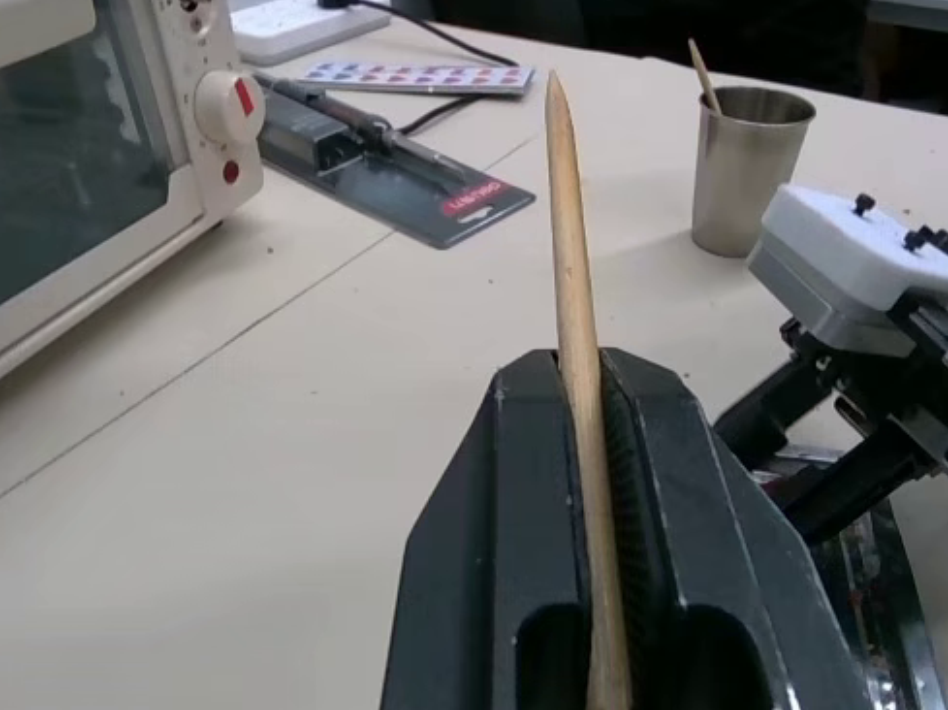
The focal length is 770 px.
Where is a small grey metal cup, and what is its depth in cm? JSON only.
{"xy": [751, 142], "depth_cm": 40.8}
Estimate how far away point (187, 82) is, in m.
0.371
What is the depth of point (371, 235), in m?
0.461
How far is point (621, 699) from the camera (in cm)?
6.8
